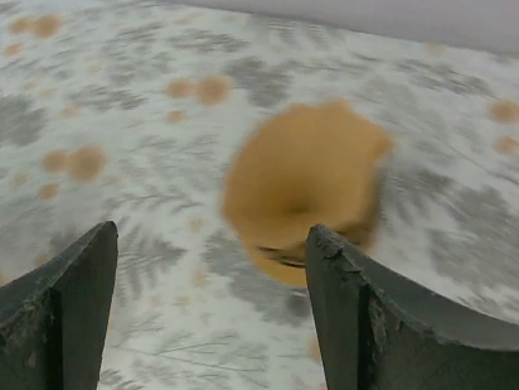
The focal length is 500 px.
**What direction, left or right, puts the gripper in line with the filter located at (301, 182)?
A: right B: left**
A

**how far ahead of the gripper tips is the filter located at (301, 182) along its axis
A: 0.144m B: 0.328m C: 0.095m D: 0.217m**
A

